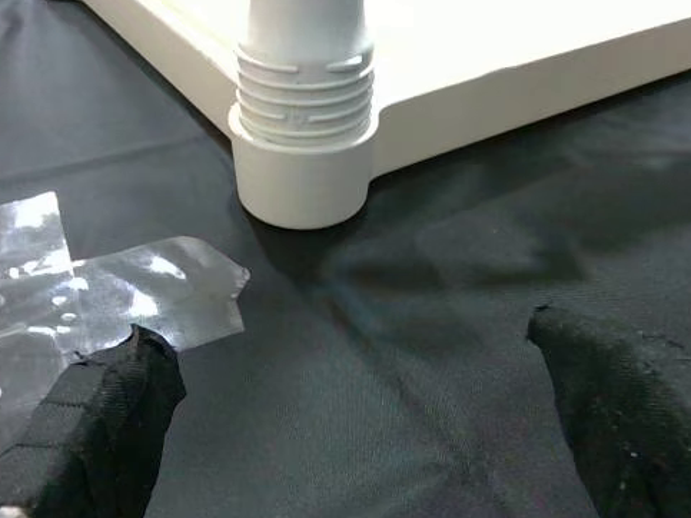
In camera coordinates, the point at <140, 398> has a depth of 3.3 inches.
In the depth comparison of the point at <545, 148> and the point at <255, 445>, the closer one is the point at <255, 445>.
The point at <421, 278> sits 8.2 inches from the camera.
